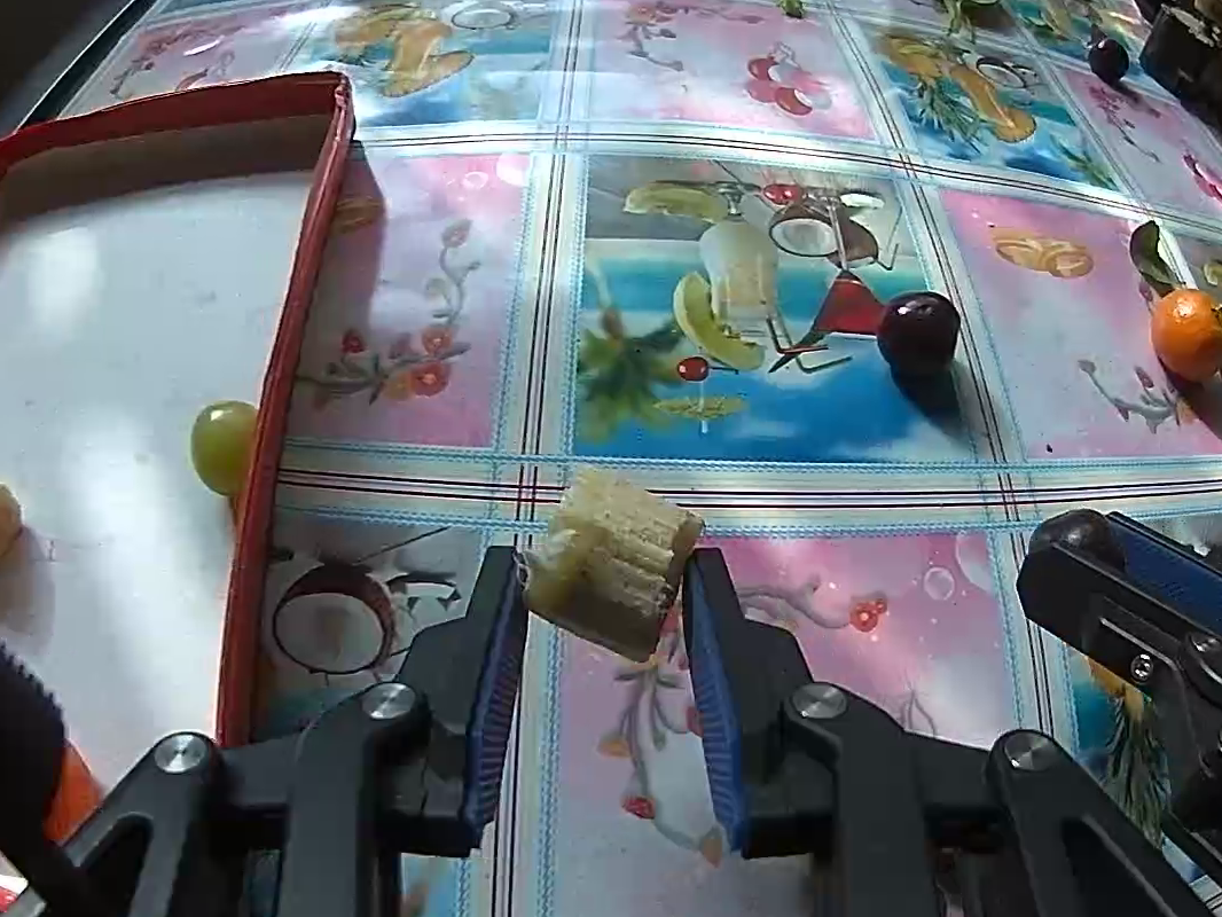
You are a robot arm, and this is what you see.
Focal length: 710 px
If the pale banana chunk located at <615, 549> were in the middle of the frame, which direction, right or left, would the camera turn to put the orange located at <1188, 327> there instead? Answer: right
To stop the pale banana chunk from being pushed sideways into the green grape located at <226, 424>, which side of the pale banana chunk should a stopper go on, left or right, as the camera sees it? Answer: left
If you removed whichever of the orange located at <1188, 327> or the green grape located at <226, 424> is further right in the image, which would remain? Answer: the green grape
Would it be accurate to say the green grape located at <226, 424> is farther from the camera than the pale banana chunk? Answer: yes
